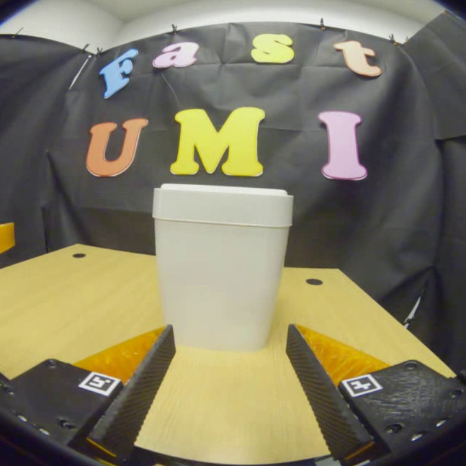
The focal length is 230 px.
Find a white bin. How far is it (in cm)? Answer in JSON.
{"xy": [221, 224], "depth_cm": 29.9}
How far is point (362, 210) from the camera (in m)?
0.731
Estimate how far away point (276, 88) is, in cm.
72.8
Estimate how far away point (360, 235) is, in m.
0.755
